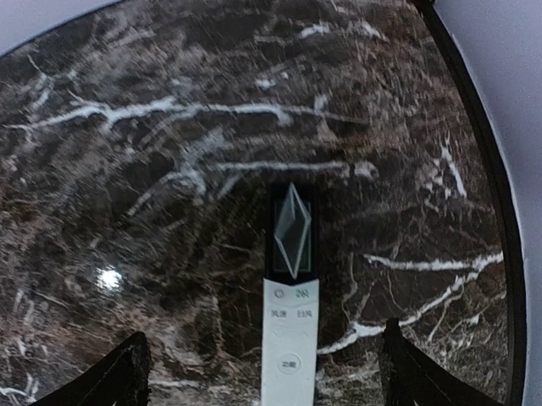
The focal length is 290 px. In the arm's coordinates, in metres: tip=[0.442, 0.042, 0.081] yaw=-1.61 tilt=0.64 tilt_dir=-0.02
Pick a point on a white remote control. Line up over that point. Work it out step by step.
White remote control: at (290, 281)
Spot straight below the gripper: (265, 322)
Error right in the picture ≈ 0.013 m
Error up in the picture ≈ 0.023 m
Picture right, in the arm's axes = (cos(yaw), sin(yaw)) = (cos(-1.61), sin(-1.61)) = (-0.039, -0.999)
Picture up, in the arm's axes = (-sin(yaw), cos(yaw)) = (0.999, -0.039)
Move = error right · picture right + error up · picture up = 0.013 · (-0.039, -0.999) + 0.023 · (0.999, -0.039) = (0.022, -0.014) m
New position = tip + move = (0.442, 0.042) + (0.022, -0.014) = (0.464, 0.028) m
Distance to move = √(0.022² + (-0.014)²) = 0.026 m
Lined up to begin with (within 0.02 m)? 0.026 ≥ 0.02, so no
